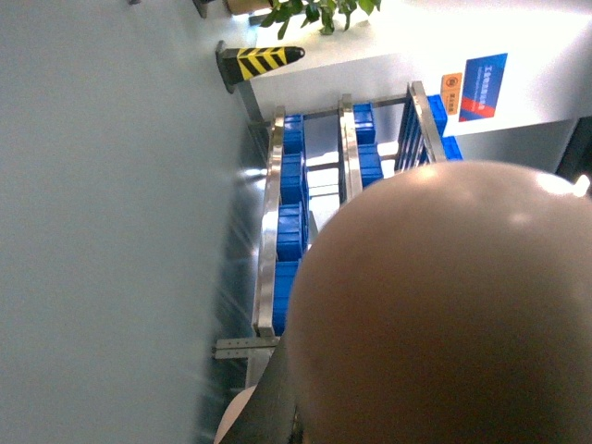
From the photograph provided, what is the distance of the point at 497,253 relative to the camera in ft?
0.228

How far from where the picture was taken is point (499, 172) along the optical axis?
8.2 centimetres

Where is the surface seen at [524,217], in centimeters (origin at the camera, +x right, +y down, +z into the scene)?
(4.3, -0.3, 7.3)

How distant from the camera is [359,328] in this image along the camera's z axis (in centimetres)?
7.2

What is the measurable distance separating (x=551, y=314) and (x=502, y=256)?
0.013 metres

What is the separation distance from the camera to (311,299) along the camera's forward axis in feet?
0.267

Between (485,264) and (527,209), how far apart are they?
0.64 inches

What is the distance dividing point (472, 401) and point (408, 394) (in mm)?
11

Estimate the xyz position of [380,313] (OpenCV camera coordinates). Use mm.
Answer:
(14, 16, 71)

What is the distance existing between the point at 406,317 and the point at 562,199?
4.2 centimetres

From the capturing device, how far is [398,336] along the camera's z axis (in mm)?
69

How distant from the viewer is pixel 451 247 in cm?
7.2

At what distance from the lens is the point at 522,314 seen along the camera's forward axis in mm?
65

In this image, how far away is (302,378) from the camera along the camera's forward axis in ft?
0.260

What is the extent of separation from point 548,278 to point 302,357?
0.050 m

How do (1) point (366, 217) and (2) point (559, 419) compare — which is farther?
(1) point (366, 217)

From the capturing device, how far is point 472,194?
78mm

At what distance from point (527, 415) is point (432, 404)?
0.051 feet

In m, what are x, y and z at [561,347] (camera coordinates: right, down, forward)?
(0.044, 0.020, 0.063)
